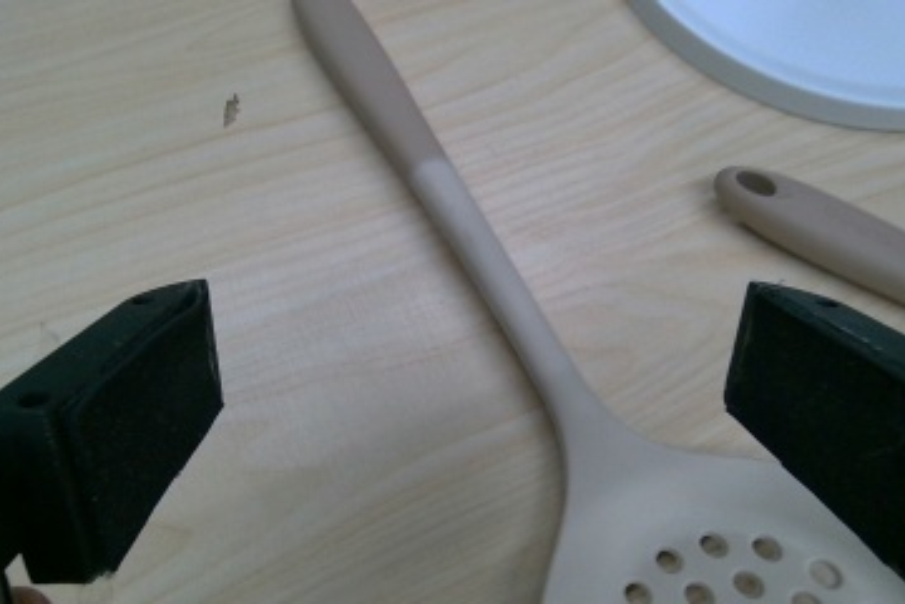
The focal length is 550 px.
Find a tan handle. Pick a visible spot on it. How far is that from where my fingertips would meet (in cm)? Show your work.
Where the fingertips would meet: at (483, 334), depth ~ 11.2 cm
Tan handle: at (833, 232), depth ~ 17.8 cm
Ahead = object depth - fingertip depth = 17.8 - 11.2 = 6.6 cm
Right of the fingertips ~ 12.2 cm
Down from the fingertips ~ -2.9 cm
Total distance = sqrt(ahead**2 + right**2 + down**2) = sqrt(6.6**2 + 12.2**2 + (-2.9)**2) = 14.2 cm
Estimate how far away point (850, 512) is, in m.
0.073
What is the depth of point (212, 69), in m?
0.220
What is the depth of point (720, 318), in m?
0.181
